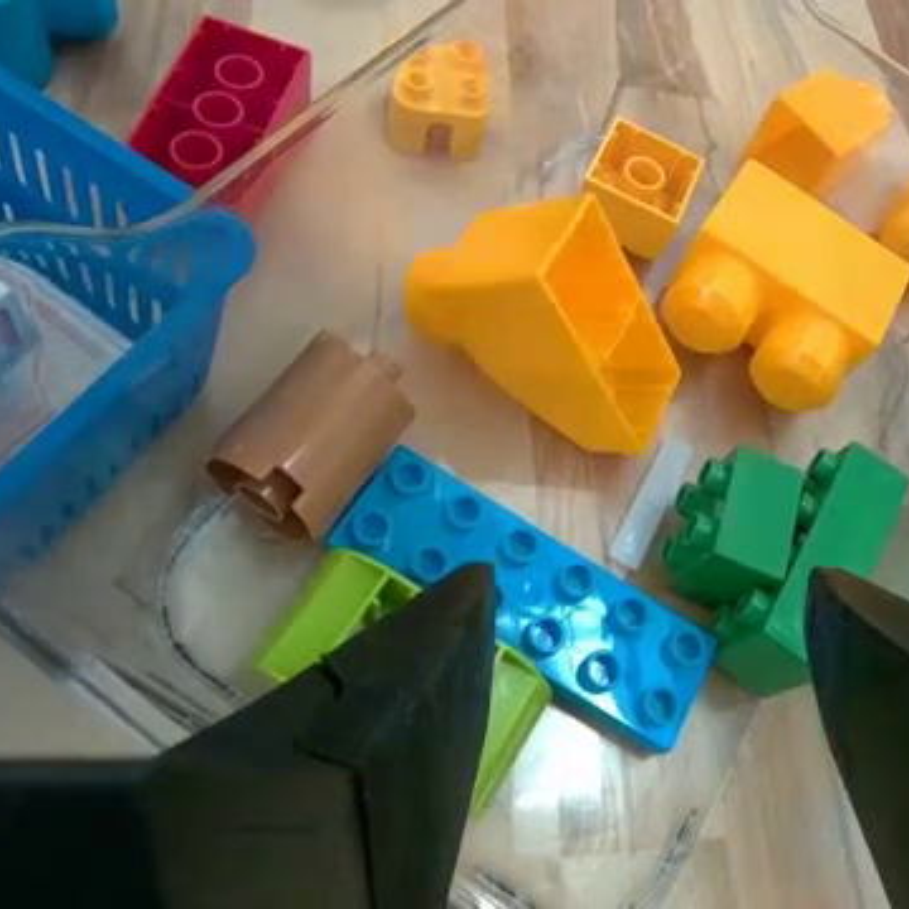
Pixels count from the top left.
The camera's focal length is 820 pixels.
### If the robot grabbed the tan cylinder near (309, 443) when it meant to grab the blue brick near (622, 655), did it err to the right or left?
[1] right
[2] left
[2] left

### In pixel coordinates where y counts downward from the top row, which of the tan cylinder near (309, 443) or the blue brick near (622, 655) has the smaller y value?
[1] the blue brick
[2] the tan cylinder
[2] the tan cylinder

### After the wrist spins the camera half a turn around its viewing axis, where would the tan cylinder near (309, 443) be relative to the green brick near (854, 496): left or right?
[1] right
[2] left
[1] right

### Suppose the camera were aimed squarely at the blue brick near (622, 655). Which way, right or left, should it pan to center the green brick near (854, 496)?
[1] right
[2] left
[1] right

